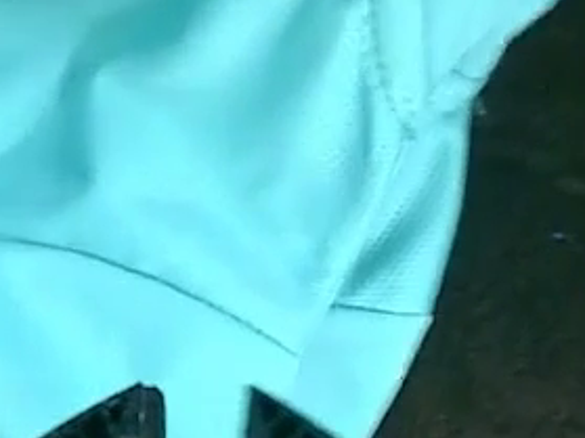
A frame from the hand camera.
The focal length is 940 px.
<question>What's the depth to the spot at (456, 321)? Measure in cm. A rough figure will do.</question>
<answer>Somewhere near 21cm.</answer>
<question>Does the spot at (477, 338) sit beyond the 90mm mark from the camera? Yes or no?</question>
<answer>yes</answer>
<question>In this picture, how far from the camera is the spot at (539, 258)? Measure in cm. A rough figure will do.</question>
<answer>I'd say 20cm.</answer>
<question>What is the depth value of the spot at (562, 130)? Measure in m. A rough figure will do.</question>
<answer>0.20m or so.</answer>
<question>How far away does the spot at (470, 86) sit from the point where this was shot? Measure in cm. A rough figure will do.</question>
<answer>The spot at (470, 86) sits about 19cm away.</answer>
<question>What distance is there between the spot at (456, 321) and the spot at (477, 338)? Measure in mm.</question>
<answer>They're about 6mm apart.</answer>
